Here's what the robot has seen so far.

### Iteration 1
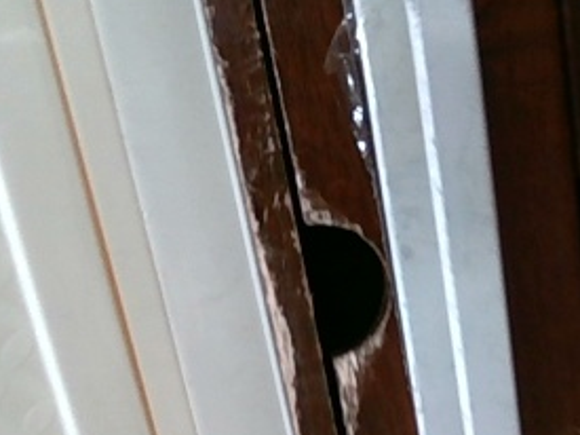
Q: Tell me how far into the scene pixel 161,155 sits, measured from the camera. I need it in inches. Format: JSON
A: {"value_in": 9.4}

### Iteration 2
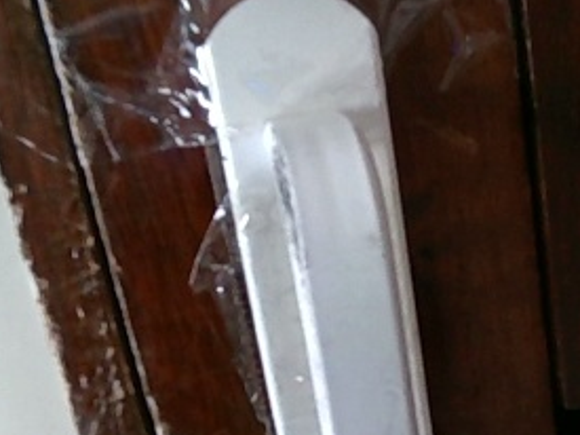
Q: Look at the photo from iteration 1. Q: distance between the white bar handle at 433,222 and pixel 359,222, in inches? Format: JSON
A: {"value_in": 0.9}

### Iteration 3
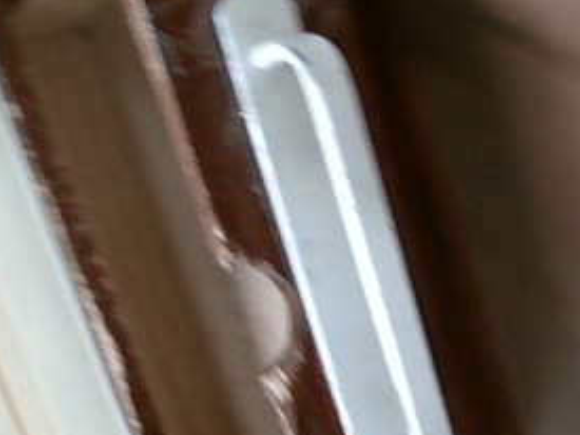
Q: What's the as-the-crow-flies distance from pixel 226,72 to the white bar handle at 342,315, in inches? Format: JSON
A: {"value_in": 3.6}

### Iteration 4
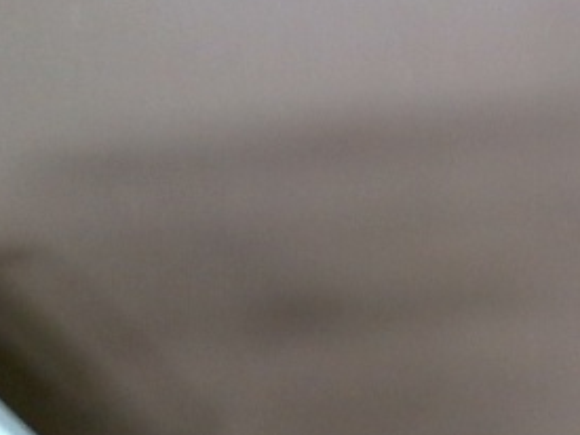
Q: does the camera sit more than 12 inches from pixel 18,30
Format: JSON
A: {"value": true}
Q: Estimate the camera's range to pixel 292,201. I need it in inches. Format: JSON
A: {"value_in": 20.8}
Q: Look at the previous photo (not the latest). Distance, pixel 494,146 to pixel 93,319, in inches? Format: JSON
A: {"value_in": 8.6}
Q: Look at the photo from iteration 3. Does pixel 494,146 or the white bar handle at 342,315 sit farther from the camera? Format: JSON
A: {"value": "pixel 494,146"}
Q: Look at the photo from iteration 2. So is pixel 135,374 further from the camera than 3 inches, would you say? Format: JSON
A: {"value": true}
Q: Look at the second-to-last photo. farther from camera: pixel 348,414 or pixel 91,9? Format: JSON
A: {"value": "pixel 91,9"}
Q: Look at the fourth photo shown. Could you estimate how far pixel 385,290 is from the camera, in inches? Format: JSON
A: {"value_in": 21.3}
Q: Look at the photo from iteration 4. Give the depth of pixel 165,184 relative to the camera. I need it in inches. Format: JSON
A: {"value_in": 21.1}
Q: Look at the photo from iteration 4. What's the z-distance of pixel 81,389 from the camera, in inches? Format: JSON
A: {"value_in": 23.2}
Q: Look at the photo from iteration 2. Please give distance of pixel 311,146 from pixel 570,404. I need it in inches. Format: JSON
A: {"value_in": 3.3}
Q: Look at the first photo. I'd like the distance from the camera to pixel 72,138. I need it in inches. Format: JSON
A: {"value_in": 9.3}
